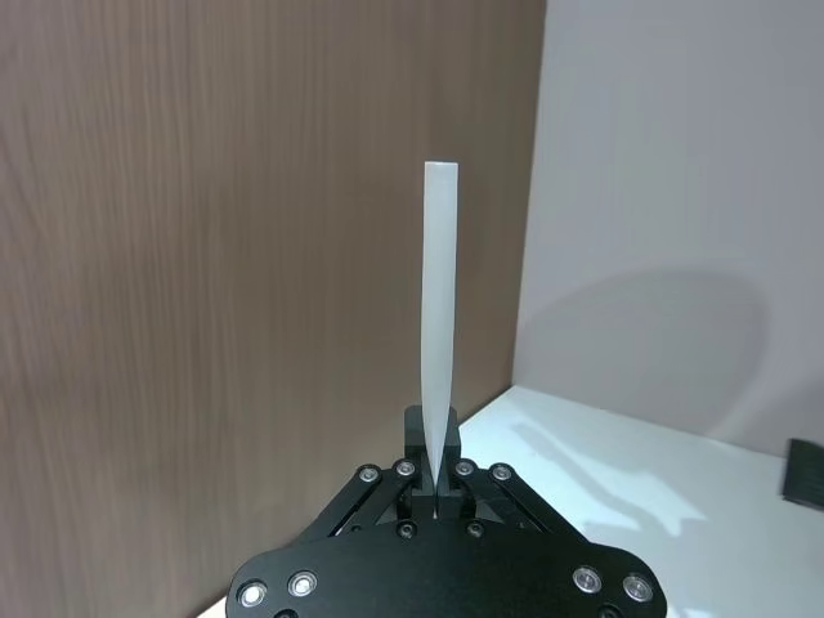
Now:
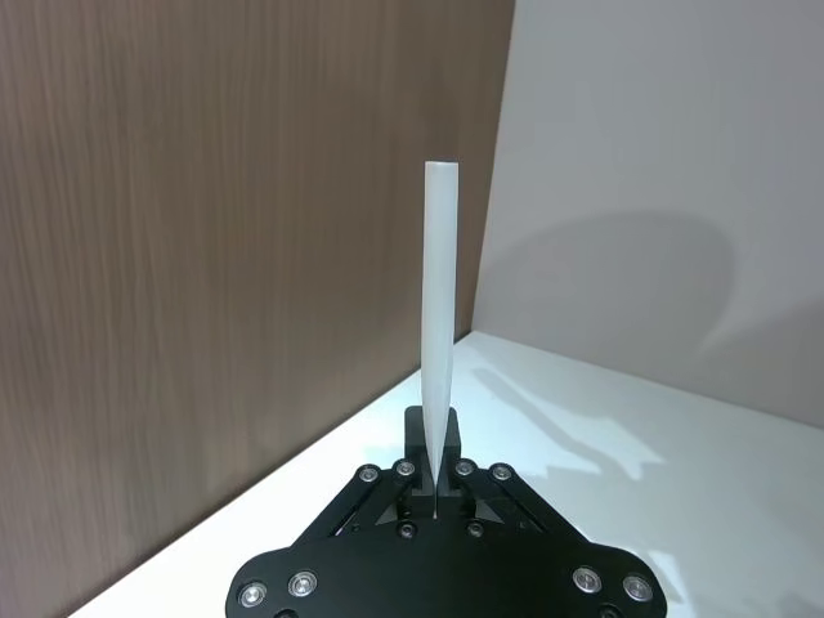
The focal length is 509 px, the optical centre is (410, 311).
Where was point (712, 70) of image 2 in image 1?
[728, 137]
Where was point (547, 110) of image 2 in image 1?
[574, 178]
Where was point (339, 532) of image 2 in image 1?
on the gripper
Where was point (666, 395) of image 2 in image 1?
[709, 449]
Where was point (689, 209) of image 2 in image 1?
[718, 266]
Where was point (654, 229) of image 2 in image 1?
[685, 286]
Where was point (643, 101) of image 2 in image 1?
[664, 167]
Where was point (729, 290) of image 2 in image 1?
[765, 343]
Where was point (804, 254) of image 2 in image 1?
out of view
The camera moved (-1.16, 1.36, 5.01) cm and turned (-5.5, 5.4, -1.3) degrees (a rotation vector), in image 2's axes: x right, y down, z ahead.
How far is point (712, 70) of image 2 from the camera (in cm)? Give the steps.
Same point in image 1: (728, 137)
Lens distortion: small
With the camera's turn undone = (728, 137) rotated by (5.5, -5.4, 1.3) degrees = (679, 98)
Parallax in x = 679 - 712 = -33 px
Pixels from centre = 679 - 410 = 269 px
Depth = (focal length * move right - pixels from centre * move ahead) / parallax = (509 * (-1.16) - 269 * 5.01) / (-33) = (-590.44 - 1347.69) / (-33) = -1938.13 / (-33) = 58.7 cm
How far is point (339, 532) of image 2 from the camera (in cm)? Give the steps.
Same point in image 1: it moves with the camera, so can't triangulate
Estimated depth ≈ 14.5 cm
